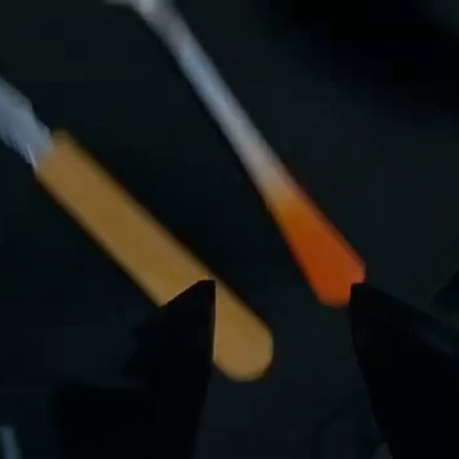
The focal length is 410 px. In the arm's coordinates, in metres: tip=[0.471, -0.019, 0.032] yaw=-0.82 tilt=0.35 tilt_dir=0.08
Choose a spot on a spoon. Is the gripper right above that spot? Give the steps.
Spoon: at (332, 265)
Spot straight below the gripper: (264, 285)
Offset right in the picture: about 0.021 m
Offset up in the picture: about 0.006 m
Picture right, in the arm's axes = (cos(yaw), sin(yaw)) = (cos(-0.82), sin(-0.82)) = (0.682, -0.731)
Picture up, in the arm's axes = (-sin(yaw), cos(yaw)) = (0.731, 0.682)
Move = offset right * picture right + offset up * picture up = 0.021 * (0.682, -0.731) + 0.006 * (0.731, 0.682) = (0.019, -0.011) m
Goal = tip + move = (0.471, -0.019) + (0.019, -0.011) = (0.490, -0.030) m
Distance to move = sqrt(0.019^2 + (-0.011)^2) = 0.022 m
Lined up (within 0.02 m)? 0.022 >= 0.02, so no
